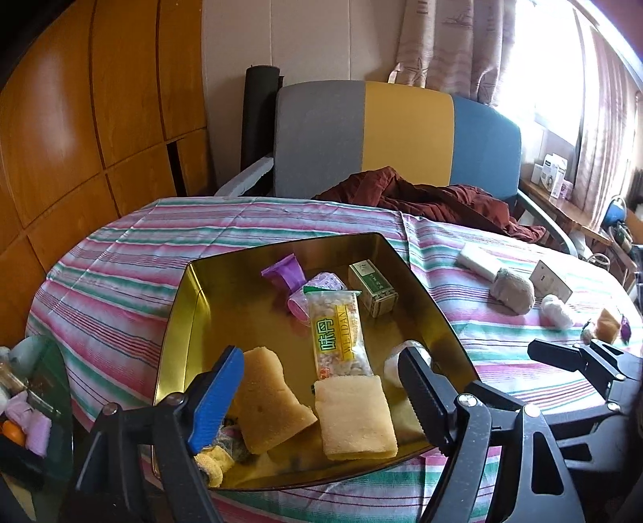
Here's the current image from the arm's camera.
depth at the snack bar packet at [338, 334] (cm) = 23.1
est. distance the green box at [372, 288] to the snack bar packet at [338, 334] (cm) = 8.4
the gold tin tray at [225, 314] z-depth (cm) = 30.3
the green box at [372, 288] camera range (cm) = 28.8
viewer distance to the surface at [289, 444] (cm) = 18.6
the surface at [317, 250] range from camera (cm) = 34.3
